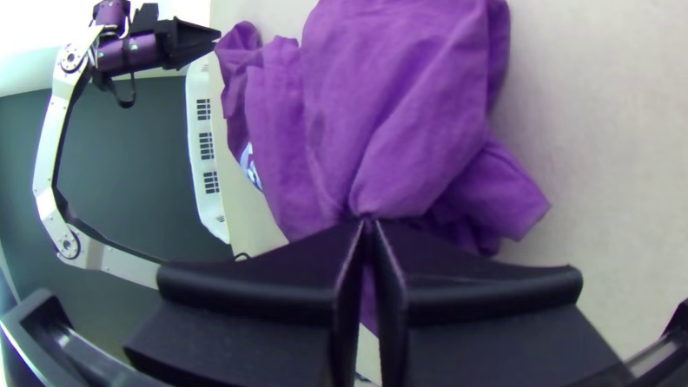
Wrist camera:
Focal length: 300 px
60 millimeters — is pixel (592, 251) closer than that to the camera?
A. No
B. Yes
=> A
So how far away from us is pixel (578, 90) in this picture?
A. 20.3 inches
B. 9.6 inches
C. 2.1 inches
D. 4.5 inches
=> D
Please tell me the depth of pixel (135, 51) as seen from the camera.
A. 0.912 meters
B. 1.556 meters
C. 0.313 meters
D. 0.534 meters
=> C
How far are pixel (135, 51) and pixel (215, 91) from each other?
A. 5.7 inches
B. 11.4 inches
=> B
